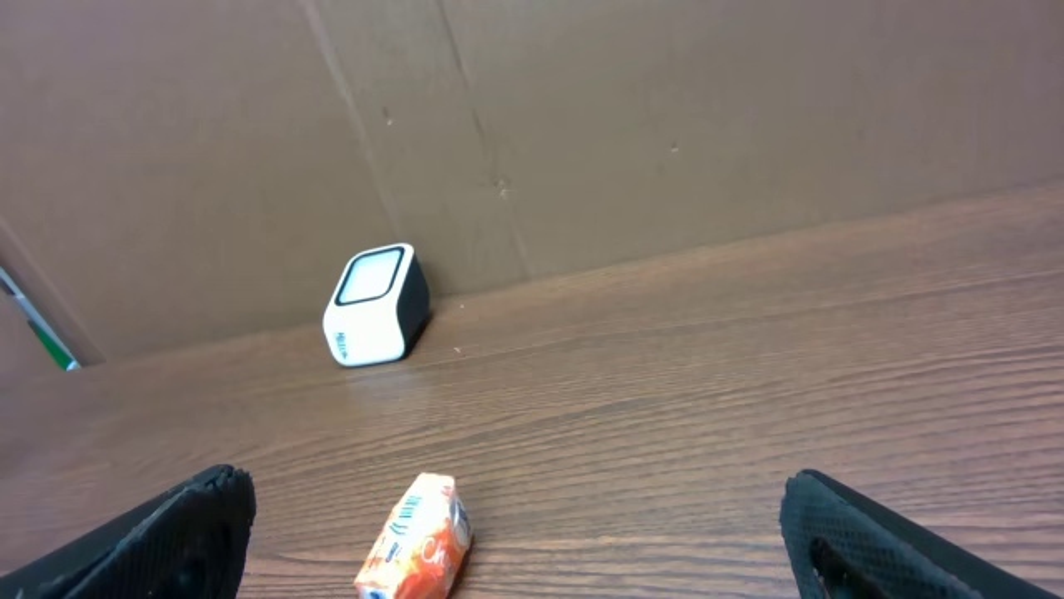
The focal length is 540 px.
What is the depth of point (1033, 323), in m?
0.356
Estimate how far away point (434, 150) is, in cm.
61.4
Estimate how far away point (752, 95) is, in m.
0.528
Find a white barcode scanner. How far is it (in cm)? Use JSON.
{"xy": [374, 318], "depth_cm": 55.5}
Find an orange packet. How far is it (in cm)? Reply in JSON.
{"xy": [419, 549], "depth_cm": 27.9}
